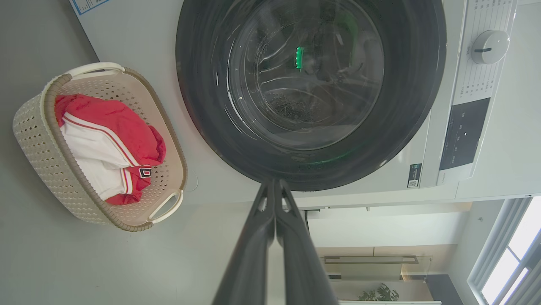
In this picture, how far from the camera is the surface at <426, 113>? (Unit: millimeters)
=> Somewhere near 377 mm.
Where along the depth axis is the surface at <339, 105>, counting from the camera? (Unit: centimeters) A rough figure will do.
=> Roughly 47 cm.
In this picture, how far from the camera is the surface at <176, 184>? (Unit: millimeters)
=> Estimated at 497 mm.
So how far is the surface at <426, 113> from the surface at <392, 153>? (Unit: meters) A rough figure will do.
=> It comes to 0.10 m.
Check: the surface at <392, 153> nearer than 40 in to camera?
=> yes
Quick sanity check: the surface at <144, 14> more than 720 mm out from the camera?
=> no
